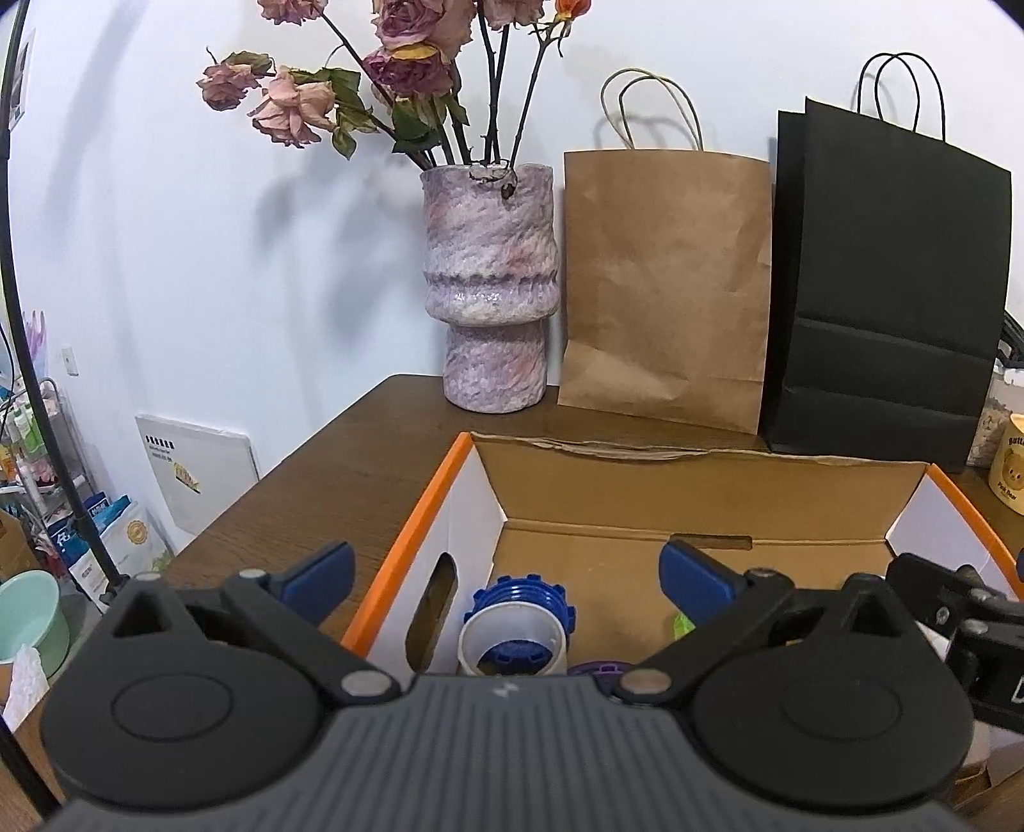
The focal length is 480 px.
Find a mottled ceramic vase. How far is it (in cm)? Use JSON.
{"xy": [492, 252], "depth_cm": 40.0}
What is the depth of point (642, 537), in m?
0.305
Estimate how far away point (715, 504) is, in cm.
28.7
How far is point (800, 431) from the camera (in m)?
0.394
